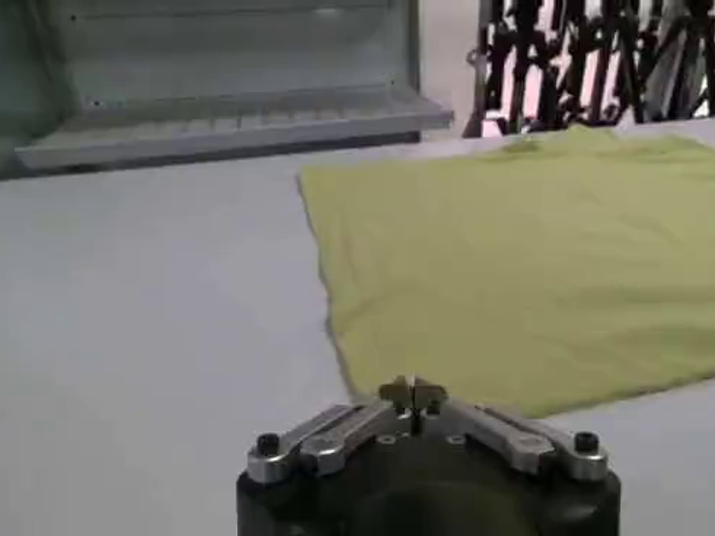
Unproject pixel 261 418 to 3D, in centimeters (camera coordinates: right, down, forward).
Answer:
(-4.7, 7.4, 23.9)

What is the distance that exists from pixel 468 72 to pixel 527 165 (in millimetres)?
987

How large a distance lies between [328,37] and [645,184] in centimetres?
105.7

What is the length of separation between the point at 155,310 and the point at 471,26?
1.349 metres

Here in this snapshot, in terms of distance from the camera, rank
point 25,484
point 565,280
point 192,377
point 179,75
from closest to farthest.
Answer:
1. point 25,484
2. point 192,377
3. point 565,280
4. point 179,75

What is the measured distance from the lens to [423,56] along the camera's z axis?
4.494 feet

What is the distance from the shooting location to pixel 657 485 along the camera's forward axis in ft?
0.630

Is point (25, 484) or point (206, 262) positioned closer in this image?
point (25, 484)

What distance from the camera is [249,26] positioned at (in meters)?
1.268

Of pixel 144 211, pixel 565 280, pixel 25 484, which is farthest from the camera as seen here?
pixel 144 211

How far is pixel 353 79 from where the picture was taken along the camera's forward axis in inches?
54.06

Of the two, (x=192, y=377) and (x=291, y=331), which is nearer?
(x=192, y=377)

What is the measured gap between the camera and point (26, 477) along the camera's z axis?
217 millimetres

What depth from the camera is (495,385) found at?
0.248 metres

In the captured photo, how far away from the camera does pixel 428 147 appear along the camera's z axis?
64.6 centimetres

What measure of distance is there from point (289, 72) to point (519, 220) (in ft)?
3.572

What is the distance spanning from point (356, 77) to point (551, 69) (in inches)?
20.92

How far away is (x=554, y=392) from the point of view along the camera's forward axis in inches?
9.47

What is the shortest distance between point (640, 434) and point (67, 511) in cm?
25.2

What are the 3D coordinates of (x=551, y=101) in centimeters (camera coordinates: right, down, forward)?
(47.2, -40.6, 114.6)

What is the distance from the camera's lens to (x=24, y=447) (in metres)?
0.232

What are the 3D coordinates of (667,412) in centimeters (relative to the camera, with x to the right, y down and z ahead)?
(15.3, 7.1, 22.6)
